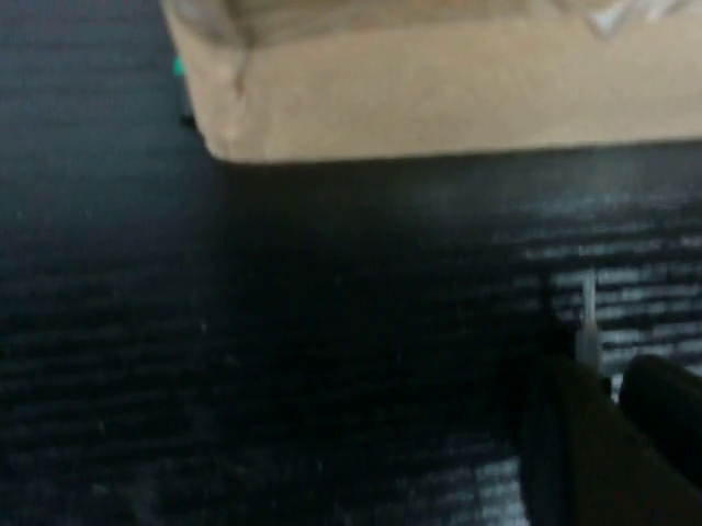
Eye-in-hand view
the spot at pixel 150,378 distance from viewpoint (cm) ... 12.8
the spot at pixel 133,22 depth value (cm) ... 13.0
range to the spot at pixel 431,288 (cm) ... 13.7
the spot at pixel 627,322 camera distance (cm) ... 14.3
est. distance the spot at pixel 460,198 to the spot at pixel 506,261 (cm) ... 1.6
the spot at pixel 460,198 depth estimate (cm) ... 13.8
